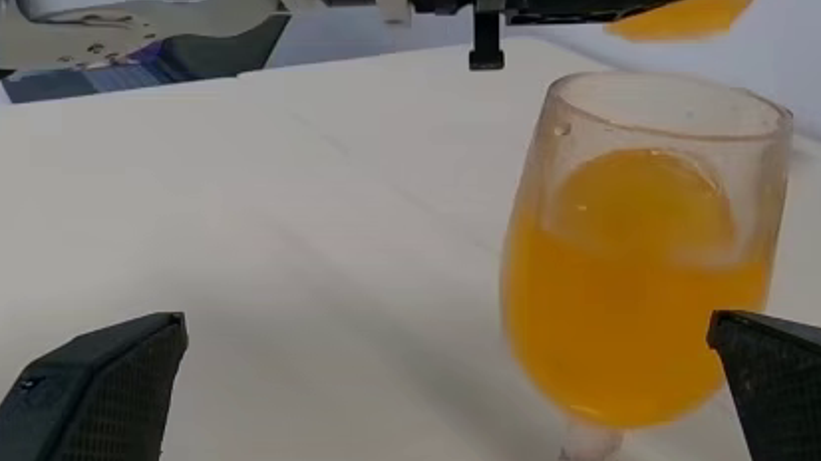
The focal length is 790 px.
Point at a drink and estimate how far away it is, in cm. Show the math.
Pixel: (621, 271)
Endpoints: (527, 372), (728, 200)
Span in the image = √((728 − 527)² + (372 − 200)²) = 265 px
Physical span ≈ 7.0 cm
Depth = focal length × physical span / span in the image = 790 × 7.0 / 265 = 20.9 cm
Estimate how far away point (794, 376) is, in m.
0.09
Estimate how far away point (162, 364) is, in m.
0.09
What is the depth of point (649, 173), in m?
0.19
